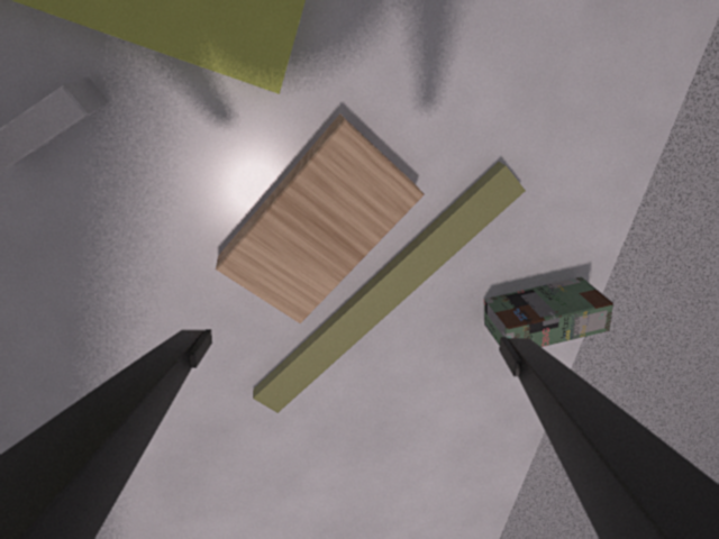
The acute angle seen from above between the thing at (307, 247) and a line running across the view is 47 degrees.
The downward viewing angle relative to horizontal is 60 degrees.
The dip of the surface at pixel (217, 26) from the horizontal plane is 0 degrees.
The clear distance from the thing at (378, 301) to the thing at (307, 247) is 18 millimeters.
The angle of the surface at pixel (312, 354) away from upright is 89 degrees.
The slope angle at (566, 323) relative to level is 0 degrees.
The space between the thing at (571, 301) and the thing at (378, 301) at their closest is 41 millimeters.
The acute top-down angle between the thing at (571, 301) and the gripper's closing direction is 10 degrees.
